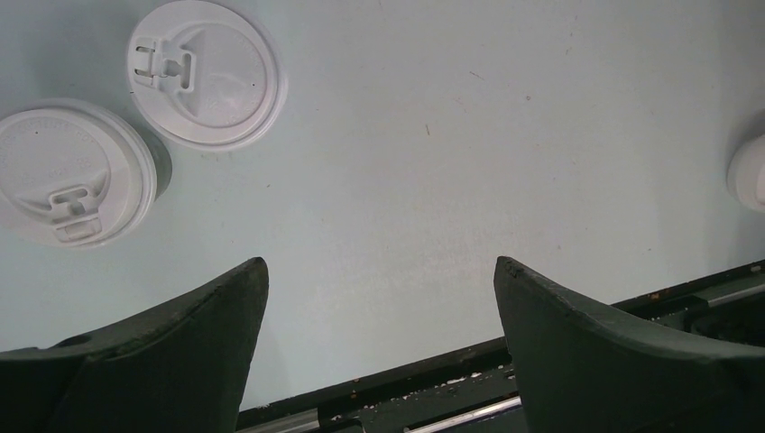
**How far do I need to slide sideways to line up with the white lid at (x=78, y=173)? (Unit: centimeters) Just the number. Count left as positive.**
+17.6

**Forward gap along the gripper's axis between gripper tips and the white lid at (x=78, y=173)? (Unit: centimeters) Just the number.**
8.1

